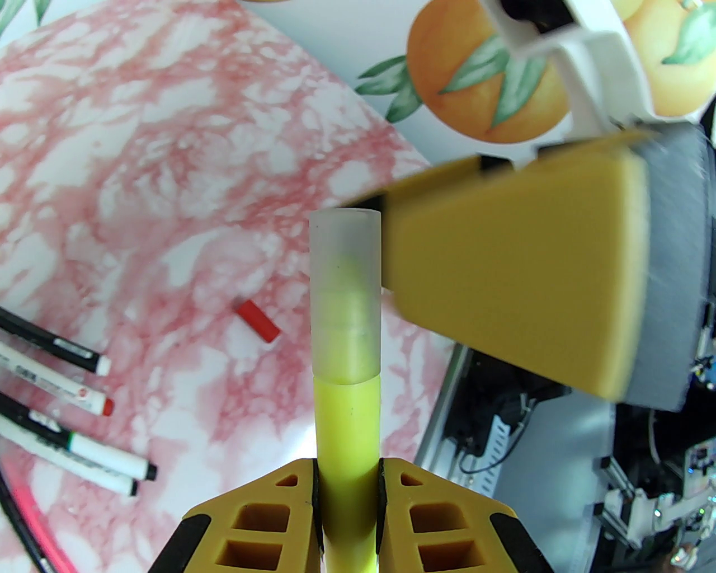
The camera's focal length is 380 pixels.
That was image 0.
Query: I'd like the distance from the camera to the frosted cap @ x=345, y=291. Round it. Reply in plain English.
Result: Its depth is about 0.07 m.
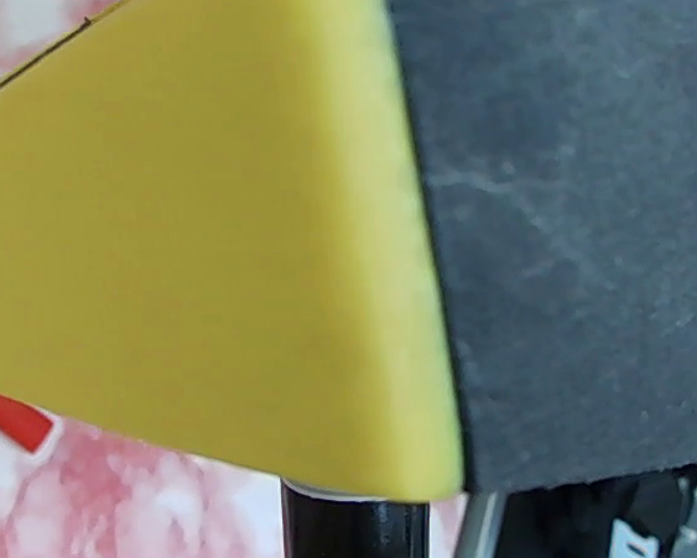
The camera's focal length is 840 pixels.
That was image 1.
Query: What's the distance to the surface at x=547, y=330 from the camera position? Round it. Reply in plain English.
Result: Looks like 0.05 m.
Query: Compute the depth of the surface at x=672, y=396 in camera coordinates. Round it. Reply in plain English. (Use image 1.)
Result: Somewhere near 0.05 m.
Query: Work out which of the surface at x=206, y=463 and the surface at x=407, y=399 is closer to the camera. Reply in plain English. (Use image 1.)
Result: The surface at x=407, y=399 is closer.
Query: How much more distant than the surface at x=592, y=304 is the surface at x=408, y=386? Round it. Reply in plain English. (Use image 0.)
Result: Just about 0.33 m.
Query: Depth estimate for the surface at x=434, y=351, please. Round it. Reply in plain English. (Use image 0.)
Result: Close to 0.42 m.
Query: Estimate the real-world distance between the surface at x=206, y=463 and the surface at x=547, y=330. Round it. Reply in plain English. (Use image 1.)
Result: My estimate is 0.29 m.
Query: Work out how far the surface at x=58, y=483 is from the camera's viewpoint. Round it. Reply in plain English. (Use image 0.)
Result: Maybe 0.17 m.
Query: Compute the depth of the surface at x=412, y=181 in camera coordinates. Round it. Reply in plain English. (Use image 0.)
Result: That's 0.12 m.
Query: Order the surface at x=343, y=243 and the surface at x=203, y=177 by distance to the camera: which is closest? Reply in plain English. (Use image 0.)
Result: The surface at x=343, y=243, by the look of it.
